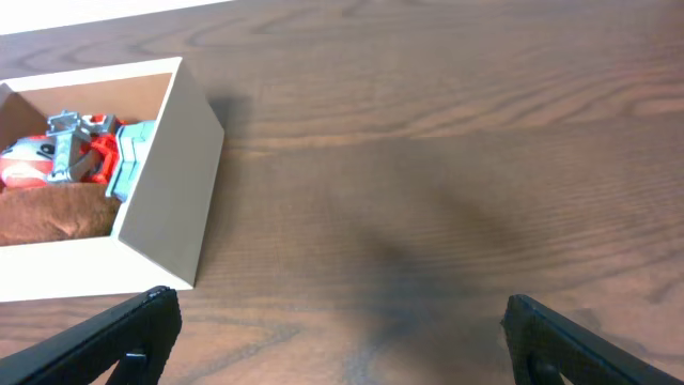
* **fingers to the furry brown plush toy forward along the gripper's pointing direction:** 161 mm
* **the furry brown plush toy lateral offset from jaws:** 218 mm left
